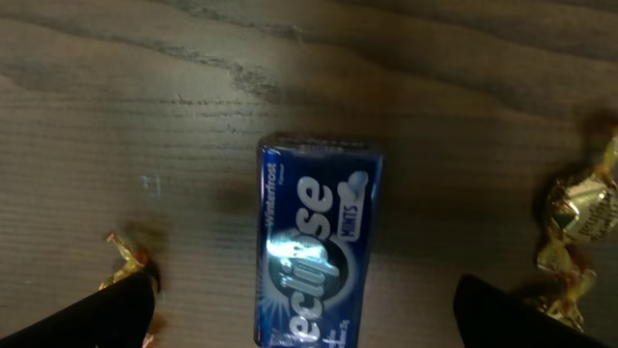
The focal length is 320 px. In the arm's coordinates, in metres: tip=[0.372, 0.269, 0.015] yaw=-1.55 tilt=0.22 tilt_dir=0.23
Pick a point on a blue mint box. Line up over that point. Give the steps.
Blue mint box: pixel (314, 256)
Spot straight below the gripper: (309, 265)
Offset right in the picture ≈ 0.002 m
Offset up in the picture ≈ 0.003 m
Picture right, in the arm's axes = (cos(yaw), sin(yaw)) = (cos(-1.55), sin(-1.55)) = (0.021, -1.000)
Picture up, in the arm's axes = (-sin(yaw), cos(yaw)) = (1.000, 0.021)
Move = offset right · picture right + offset up · picture up = 0.002 · (0.021, -1.000) + 0.003 · (1.000, 0.021) = (0.003, -0.002) m
New position = tip + move = (0.372, 0.269) + (0.003, -0.002) = (0.375, 0.267) m
Length of the move = √(0.003² + (-0.002)²) = 0.004 m
Lined up to begin with (within 0.02 m)? 0.004 < 0.02, so yes
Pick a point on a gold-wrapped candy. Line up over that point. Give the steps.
Gold-wrapped candy: pixel (570, 232)
Spot straight below the gripper: (309, 265)
Offset right in the picture ≈ 0.093 m
Offset up in the picture ≈ 0.008 m
Picture right, in the arm's axes = (cos(yaw), sin(yaw)) = (cos(-1.55), sin(-1.55)) = (0.021, -1.000)
Picture up, in the arm's axes = (-sin(yaw), cos(yaw)) = (1.000, 0.021)
Move = offset right · picture right + offset up · picture up = 0.093 · (0.021, -1.000) + 0.008 · (1.000, 0.021) = (0.010, -0.093) m
New position = tip + move = (0.372, 0.269) + (0.010, -0.093) = (0.382, 0.176) m
Length of the move = √(0.010² + (-0.093)²) = 0.094 m
Lined up to begin with (within 0.02 m)? 0.094 ≥ 0.02, so no
